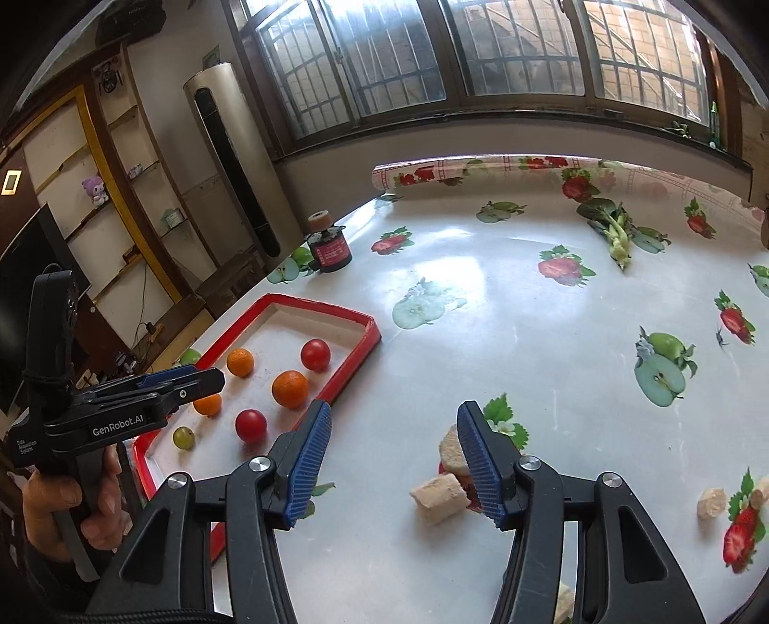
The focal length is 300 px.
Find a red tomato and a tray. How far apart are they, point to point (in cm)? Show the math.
Red tomato: pixel (316, 354), depth ≈ 28.7 cm
Tray: pixel (279, 323), depth ≈ 38.5 cm
Offset across the image ≈ 8.6 cm
Depth offset = 38.5 − 28.7 = 9.8 cm
Distance = √(offset across the image² + depth offset²) = √(8.6² + 9.8²) = 13.0 cm
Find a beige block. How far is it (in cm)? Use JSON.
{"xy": [441, 497], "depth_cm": 16.1}
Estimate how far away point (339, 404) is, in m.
0.267
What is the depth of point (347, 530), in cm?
18.0
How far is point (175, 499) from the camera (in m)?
0.054
